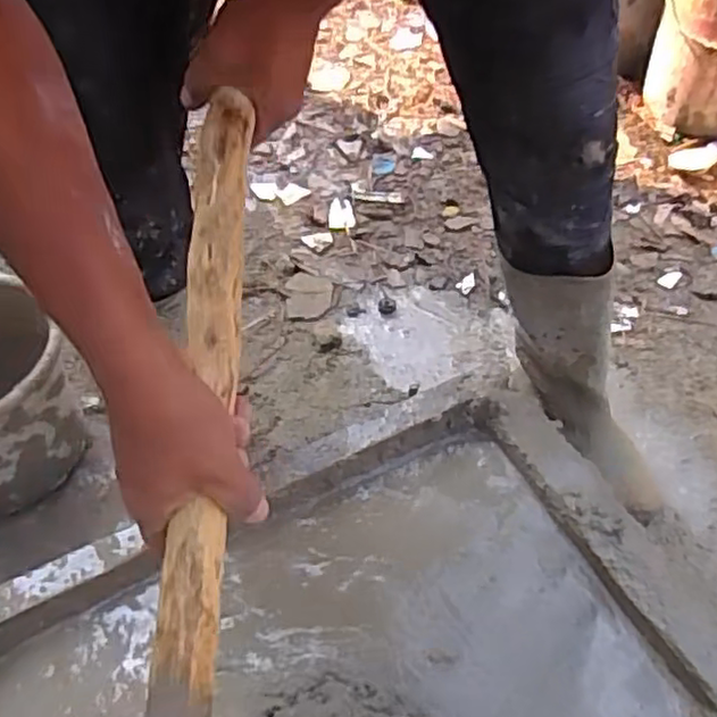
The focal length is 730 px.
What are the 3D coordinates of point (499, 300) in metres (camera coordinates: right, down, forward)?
(0.240, -0.096, 1.235)

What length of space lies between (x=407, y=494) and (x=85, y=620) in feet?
1.243

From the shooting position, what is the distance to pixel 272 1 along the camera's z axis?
1.734 feet

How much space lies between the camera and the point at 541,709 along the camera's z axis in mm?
727

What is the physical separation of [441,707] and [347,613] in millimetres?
137

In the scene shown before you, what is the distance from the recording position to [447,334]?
1.189 metres

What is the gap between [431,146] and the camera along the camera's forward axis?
58.67 inches

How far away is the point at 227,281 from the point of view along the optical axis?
49.3cm

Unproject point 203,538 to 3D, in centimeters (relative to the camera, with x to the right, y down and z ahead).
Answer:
(-9.2, 10.8, 43.7)

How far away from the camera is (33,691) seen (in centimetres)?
73.5

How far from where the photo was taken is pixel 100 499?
3.138 ft

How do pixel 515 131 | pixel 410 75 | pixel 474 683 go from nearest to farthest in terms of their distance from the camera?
1. pixel 515 131
2. pixel 474 683
3. pixel 410 75

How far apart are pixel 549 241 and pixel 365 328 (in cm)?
49.4

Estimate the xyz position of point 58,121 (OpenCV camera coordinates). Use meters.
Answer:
(-0.155, -0.122, 0.395)

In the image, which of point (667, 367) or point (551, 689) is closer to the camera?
point (551, 689)

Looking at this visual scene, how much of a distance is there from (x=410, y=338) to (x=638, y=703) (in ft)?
2.095

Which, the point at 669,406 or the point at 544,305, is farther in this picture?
the point at 669,406

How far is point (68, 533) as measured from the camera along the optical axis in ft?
3.119

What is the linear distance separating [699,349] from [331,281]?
0.617 metres

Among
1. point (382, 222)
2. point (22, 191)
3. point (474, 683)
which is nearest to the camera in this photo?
point (22, 191)

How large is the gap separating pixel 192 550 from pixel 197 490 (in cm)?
3.7

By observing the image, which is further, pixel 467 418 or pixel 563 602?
pixel 467 418

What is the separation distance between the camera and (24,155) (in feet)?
1.242
